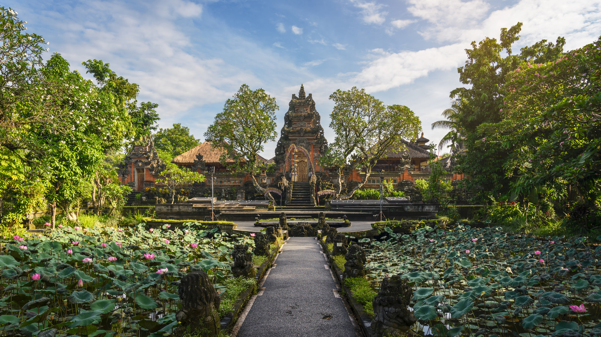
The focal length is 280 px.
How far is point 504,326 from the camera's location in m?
3.31

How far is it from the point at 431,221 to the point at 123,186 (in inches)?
555

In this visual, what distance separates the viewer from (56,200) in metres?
9.77

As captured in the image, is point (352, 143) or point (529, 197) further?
point (352, 143)

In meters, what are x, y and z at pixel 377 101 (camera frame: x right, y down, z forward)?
(5.21, -4.55, 18.94)

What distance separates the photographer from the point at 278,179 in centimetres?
2152

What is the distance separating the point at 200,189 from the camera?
21906 mm

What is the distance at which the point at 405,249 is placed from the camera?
742 cm

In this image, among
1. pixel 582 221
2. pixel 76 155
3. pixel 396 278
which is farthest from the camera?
pixel 76 155

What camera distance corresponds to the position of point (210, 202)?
62.2 ft

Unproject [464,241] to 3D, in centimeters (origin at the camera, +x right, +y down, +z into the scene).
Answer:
(448, 200, 761)

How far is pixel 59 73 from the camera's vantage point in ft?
31.6

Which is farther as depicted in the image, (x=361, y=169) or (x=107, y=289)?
(x=361, y=169)

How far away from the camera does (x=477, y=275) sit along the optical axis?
5.32 metres

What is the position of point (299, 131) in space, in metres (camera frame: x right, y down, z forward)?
(-0.05, -3.06, 22.83)

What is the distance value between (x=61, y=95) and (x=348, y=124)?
48.8 ft

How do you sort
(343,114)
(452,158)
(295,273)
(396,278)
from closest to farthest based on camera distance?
(396,278), (295,273), (343,114), (452,158)

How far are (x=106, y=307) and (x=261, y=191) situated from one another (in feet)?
56.7

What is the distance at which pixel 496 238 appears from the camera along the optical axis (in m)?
6.96

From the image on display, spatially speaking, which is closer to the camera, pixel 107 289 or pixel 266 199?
pixel 107 289

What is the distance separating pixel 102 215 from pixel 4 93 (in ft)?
27.0

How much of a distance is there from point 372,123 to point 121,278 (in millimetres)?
17315

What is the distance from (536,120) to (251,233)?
314 inches
